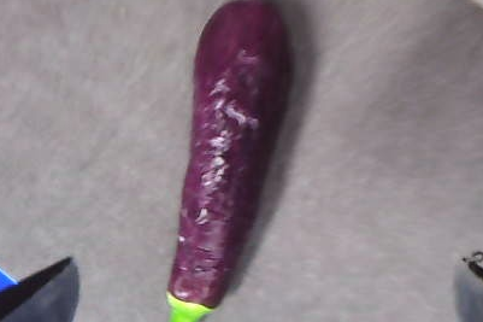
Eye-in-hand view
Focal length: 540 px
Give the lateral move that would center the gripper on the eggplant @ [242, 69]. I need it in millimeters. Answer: 13 millimeters left
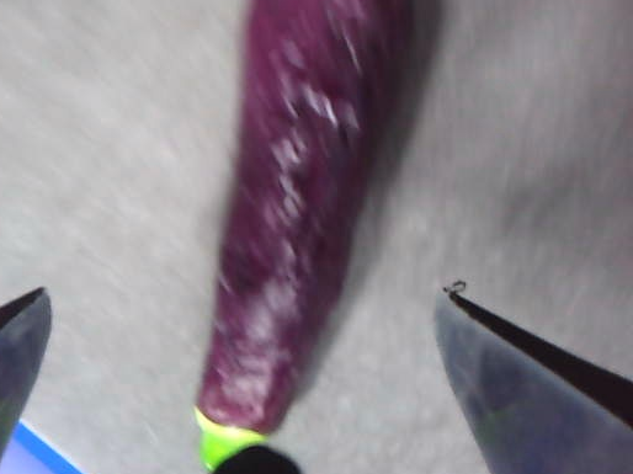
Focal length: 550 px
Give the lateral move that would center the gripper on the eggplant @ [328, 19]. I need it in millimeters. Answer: 19 millimeters right
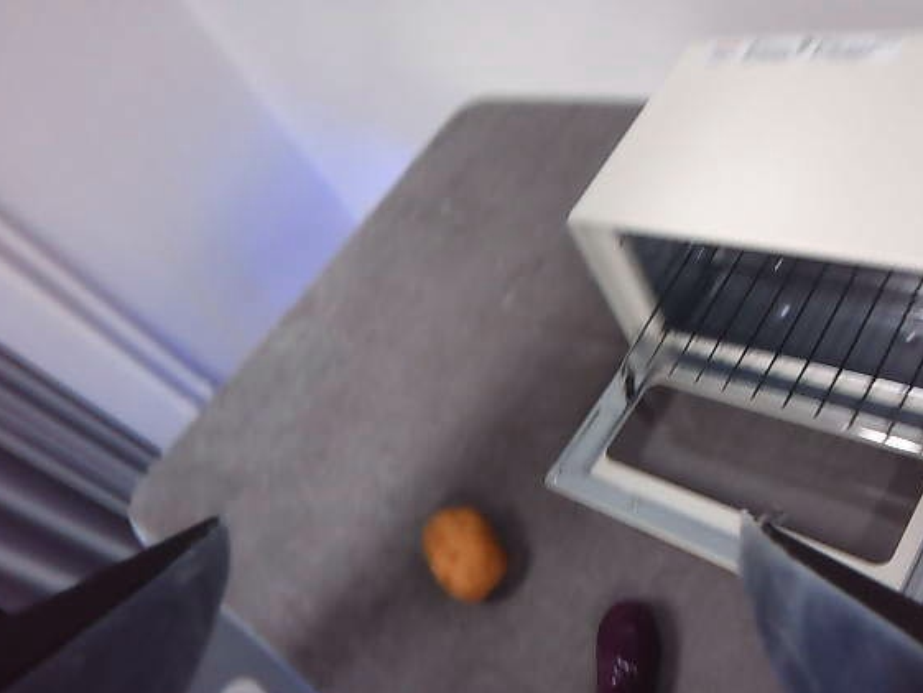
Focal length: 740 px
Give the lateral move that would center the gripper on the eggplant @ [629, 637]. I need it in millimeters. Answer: 98 millimeters right
